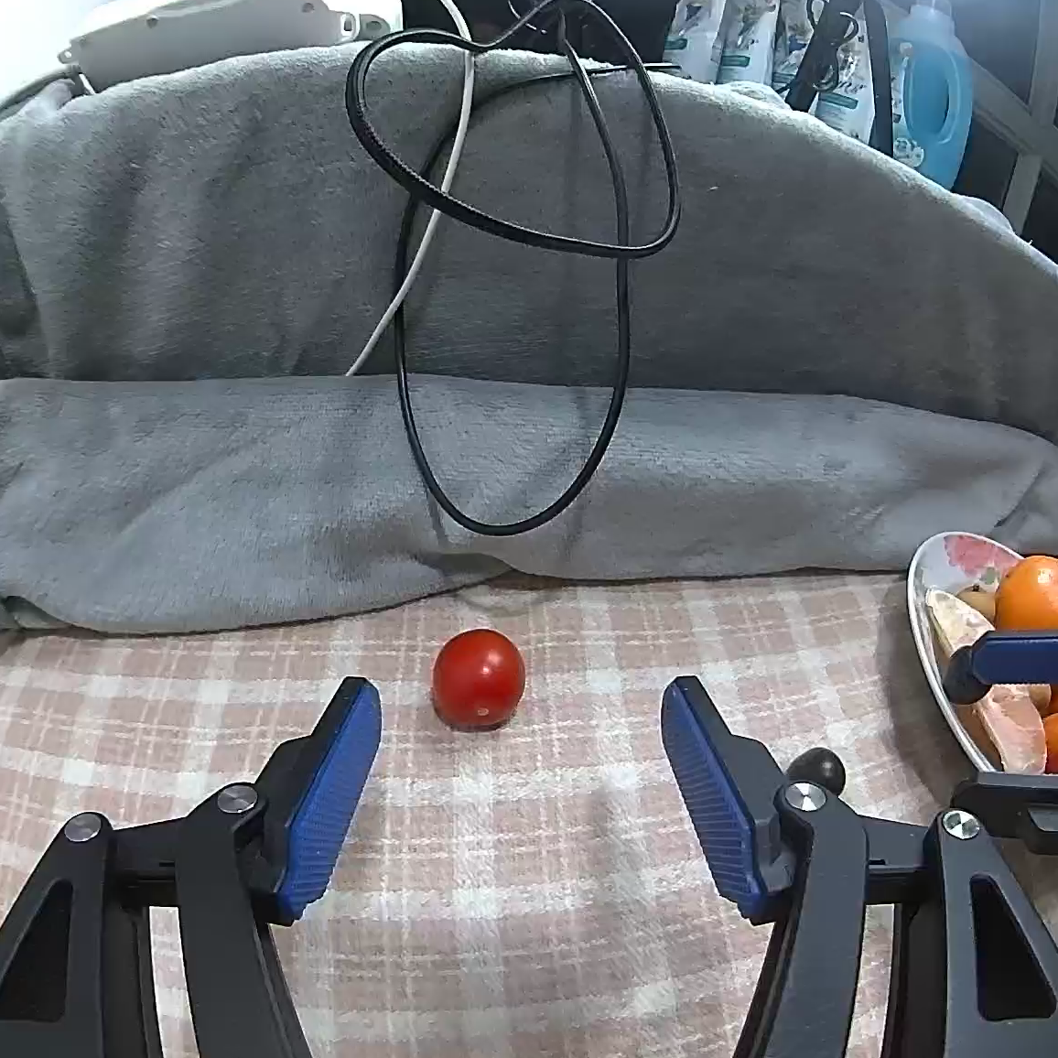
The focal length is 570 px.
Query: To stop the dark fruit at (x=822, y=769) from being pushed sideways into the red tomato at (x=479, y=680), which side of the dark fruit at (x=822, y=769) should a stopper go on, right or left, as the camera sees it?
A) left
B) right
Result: A
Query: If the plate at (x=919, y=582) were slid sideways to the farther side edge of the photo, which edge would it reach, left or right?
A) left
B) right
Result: A
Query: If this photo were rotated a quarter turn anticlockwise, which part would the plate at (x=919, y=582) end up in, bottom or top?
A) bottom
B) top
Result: B
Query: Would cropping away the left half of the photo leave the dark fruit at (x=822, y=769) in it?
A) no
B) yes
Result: B
